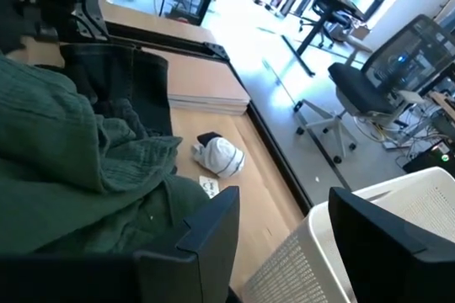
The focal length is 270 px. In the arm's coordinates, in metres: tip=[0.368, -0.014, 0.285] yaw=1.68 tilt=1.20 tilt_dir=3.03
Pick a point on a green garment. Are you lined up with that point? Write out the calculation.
Green garment: pixel (61, 151)
Going straight down, the gripper lands: below the image
Error right in the image ≈ -0.108 m
Error up in the image ≈ 0.063 m
Image right, in the arm's axes = (cos(yaw), sin(yaw)) = (cos(1.68), sin(1.68)) = (-0.109, 0.994)
Image up, in the arm's axes = (-sin(yaw), cos(yaw)) = (-0.994, -0.109)
Move = error right × image right + error up × image up = -0.108 × (-0.109, 0.994) + 0.063 × (-0.994, -0.109) = (-0.051, -0.114) m
Goal = tip + move = (0.368, -0.014) + (-0.051, -0.114) = (0.317, -0.128) m
Distance to move = √((-0.051)² + (-0.114)²) = 0.125 m
Lined up (within 0.02 m)? 0.125 ≥ 0.02, so no
